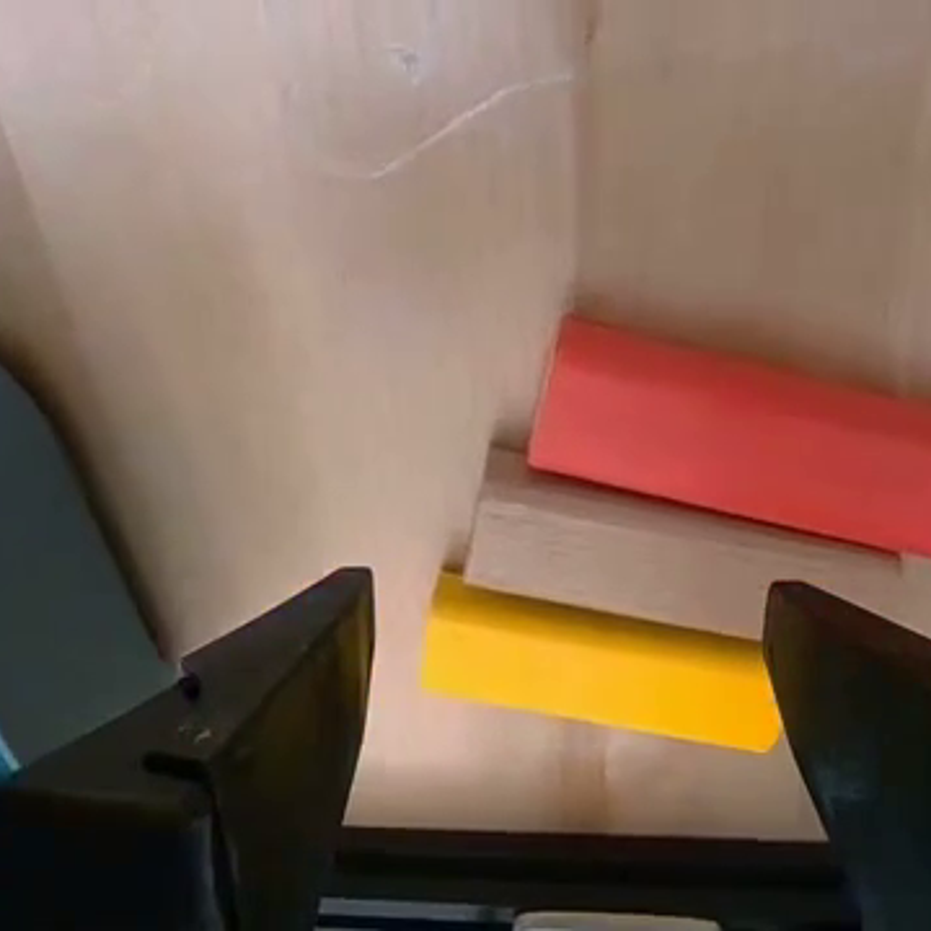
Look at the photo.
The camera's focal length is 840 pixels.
Looking from the camera, where would a wedge on the red block at [712, 430] stop it from drifting sideways into the yellow block at [528, 655], left or right?
Left
Suppose the arm on whichever side of the frame is closer handles the red block at [712, 430]. Is that the right-side arm?
Yes
